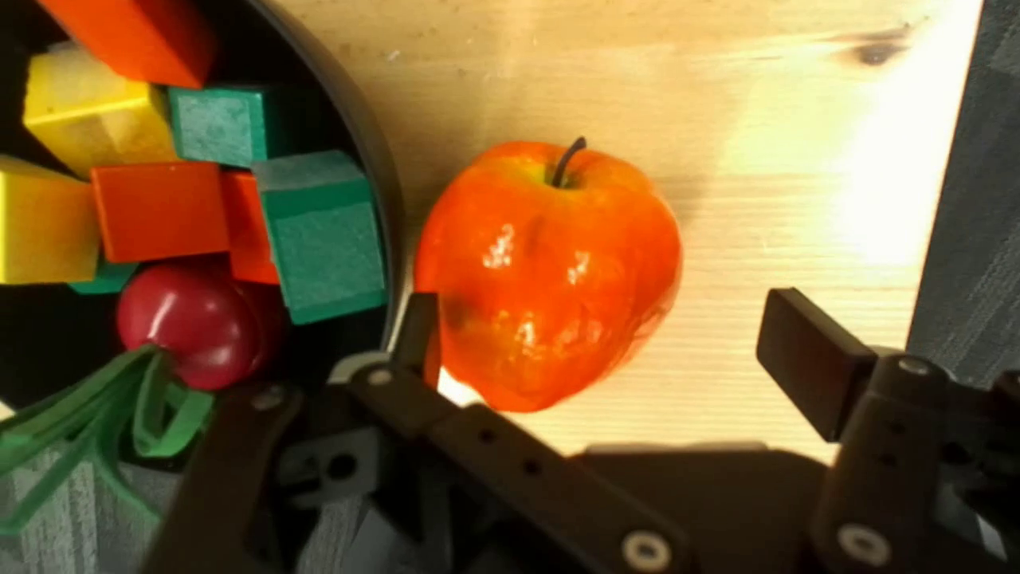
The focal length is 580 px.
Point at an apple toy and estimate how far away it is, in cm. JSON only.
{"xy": [549, 271], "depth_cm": 16.7}
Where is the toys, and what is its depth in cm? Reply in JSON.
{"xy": [159, 213], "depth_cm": 20.3}
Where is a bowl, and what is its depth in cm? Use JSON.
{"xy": [375, 152], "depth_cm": 18.7}
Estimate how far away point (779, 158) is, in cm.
22.9
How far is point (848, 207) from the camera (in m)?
0.233
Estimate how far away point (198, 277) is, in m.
0.219
